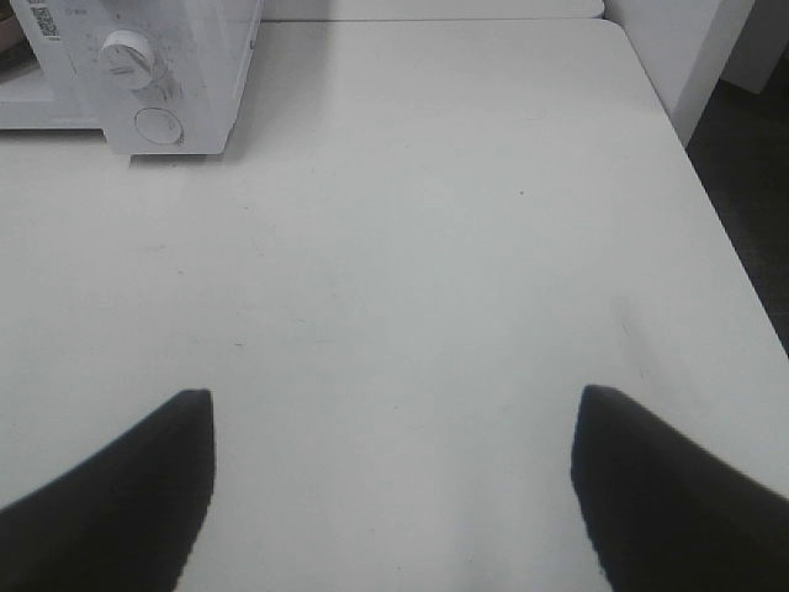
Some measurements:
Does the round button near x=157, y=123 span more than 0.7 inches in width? yes
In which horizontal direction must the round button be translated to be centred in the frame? right
